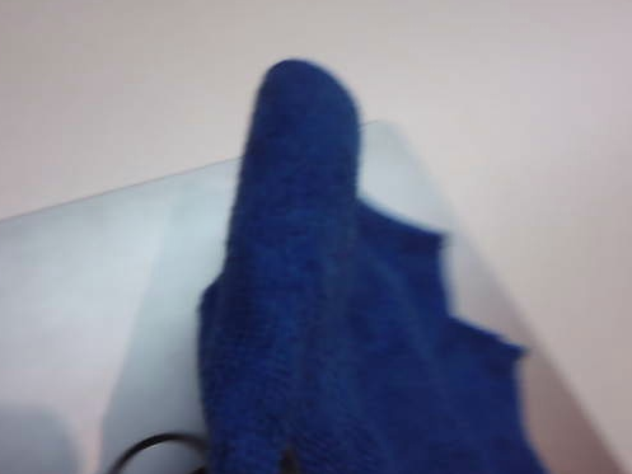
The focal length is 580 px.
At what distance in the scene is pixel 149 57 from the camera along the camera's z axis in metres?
0.28

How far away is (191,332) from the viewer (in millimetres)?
207

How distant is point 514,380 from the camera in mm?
232

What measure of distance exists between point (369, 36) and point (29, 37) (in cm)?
17.6

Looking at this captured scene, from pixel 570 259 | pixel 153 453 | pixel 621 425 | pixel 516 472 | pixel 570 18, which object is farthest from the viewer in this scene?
pixel 570 18

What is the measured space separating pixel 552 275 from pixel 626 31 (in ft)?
0.72

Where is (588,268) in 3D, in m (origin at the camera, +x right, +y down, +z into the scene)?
(0.139, 0.016, 0.295)

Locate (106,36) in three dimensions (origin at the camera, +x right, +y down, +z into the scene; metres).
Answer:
(-0.102, -0.098, 0.283)

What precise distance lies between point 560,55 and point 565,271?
0.515 ft

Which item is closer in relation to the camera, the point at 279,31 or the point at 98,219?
the point at 98,219

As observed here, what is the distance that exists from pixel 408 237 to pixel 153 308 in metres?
0.11

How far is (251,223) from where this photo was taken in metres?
0.13

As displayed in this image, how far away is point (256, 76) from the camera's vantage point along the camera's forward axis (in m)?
0.30

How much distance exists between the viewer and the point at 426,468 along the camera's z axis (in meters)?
0.20

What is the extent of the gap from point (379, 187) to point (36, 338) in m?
0.15

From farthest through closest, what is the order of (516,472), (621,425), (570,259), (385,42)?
(385,42), (570,259), (621,425), (516,472)

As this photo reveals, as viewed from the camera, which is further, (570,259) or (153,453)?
(570,259)

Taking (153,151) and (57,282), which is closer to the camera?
(57,282)

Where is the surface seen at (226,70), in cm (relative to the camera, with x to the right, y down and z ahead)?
(-4.5, -8.4, 29.3)

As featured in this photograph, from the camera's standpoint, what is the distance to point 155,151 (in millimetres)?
261

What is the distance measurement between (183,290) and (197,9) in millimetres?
169

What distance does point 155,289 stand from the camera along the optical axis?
0.692 ft

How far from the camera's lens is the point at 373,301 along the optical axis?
8.51 inches
